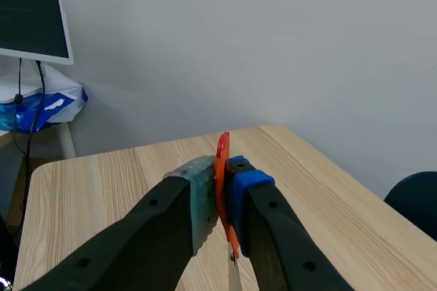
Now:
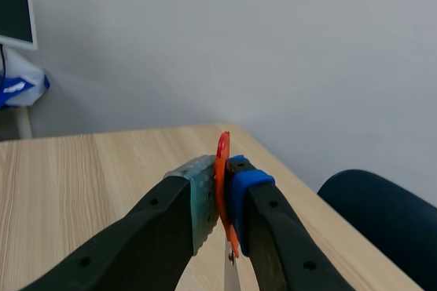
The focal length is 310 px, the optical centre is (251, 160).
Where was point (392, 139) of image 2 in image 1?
out of view
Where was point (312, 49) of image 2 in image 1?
[363, 35]
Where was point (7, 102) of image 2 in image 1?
[49, 120]
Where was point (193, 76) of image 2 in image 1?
[232, 77]
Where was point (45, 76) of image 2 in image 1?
[83, 90]
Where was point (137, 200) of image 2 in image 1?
hidden
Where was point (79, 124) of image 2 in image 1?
[119, 135]
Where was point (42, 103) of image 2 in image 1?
[82, 117]
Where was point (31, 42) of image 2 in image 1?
[67, 57]
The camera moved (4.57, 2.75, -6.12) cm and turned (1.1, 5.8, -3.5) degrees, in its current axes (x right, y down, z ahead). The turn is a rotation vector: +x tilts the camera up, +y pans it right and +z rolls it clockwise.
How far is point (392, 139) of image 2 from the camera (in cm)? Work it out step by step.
In image 1: out of view, so can't triangulate
Estimated depth: about 89.7 cm
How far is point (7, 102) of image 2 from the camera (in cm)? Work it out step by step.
In image 1: (49, 120)
Lens distortion: too large to triangulate
Estimated depth: about 74.9 cm
